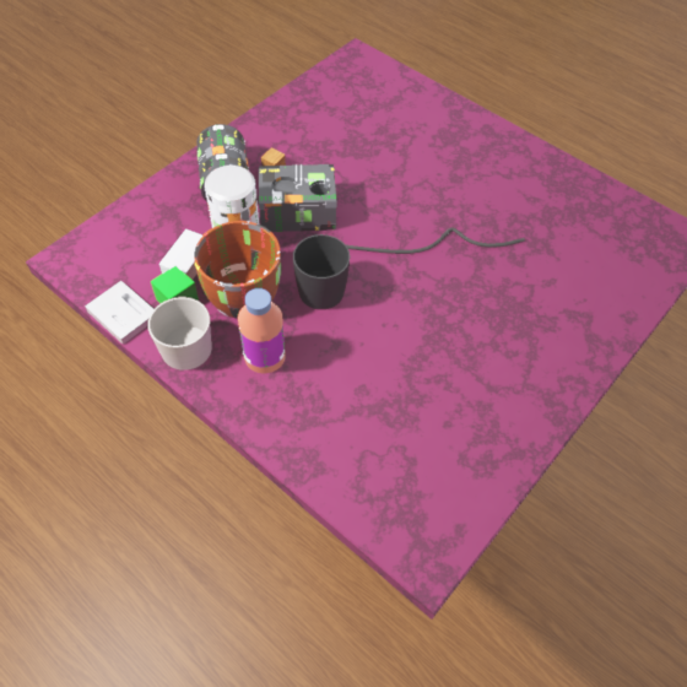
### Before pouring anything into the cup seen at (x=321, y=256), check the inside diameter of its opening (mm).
72 mm

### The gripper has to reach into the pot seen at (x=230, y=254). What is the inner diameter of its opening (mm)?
105 mm

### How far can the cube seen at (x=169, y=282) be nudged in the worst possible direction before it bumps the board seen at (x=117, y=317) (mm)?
16 mm

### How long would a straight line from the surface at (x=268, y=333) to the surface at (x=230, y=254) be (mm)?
193 mm

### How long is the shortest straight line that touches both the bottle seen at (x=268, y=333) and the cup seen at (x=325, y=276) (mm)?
66 mm

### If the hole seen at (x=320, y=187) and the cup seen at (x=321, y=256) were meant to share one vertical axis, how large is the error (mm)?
142 mm

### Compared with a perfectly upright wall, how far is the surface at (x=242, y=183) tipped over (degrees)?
89°

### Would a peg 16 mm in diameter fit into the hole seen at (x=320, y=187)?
yes

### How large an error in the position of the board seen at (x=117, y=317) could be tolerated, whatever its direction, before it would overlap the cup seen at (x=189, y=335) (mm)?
32 mm

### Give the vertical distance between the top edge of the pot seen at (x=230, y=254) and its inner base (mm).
85 mm

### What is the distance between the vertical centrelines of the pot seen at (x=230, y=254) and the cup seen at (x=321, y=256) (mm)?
110 mm

